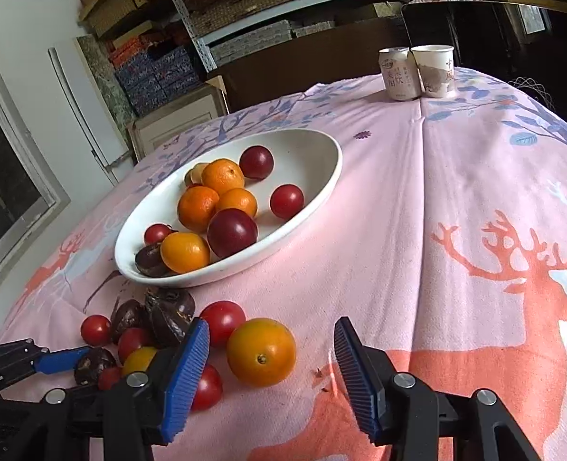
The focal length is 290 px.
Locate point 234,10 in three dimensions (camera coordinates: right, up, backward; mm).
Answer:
(-206, 990, -1028)

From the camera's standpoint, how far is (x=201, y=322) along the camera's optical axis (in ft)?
0.36

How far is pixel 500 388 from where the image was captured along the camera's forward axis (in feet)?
0.31

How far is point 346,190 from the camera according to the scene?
10.75 inches

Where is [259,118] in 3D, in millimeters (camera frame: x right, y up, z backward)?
(-51, 247, -611)

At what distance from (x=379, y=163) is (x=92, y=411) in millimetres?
305

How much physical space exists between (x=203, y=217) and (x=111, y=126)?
1596 mm

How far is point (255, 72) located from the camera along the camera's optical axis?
121.3cm

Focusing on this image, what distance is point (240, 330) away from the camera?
14.2cm

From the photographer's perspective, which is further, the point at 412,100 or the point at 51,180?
the point at 51,180

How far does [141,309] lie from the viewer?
7.75 inches

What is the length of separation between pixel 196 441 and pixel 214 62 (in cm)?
151.2

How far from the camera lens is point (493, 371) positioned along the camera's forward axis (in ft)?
0.34

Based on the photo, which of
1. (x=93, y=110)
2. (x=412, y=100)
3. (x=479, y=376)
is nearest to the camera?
(x=479, y=376)

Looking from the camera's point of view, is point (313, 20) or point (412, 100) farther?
point (313, 20)

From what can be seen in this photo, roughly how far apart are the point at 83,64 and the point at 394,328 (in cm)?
187.2

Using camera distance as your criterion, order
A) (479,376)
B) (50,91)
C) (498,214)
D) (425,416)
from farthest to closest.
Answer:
(50,91), (498,214), (479,376), (425,416)

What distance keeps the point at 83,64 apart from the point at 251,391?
6.055 feet

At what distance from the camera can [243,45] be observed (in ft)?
3.89

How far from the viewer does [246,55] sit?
3.884 feet

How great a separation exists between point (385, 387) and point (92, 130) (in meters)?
1.75

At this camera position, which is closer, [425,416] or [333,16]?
[425,416]

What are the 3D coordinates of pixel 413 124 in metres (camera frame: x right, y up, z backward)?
(0.172, 0.142, -0.344)
